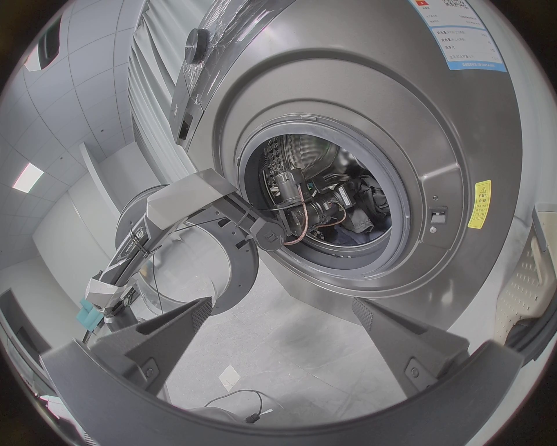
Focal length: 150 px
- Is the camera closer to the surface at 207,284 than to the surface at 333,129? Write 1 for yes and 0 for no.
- 0
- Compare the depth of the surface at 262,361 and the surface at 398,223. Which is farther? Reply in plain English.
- Of the two, the surface at 262,361 and the surface at 398,223, the farther is the surface at 262,361.
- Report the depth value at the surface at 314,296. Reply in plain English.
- The surface at 314,296 lies at roughly 48.7 centimeters from the camera.
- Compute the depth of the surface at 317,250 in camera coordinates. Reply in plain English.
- In this image, the depth of the surface at 317,250 is roughly 40.2 centimeters.
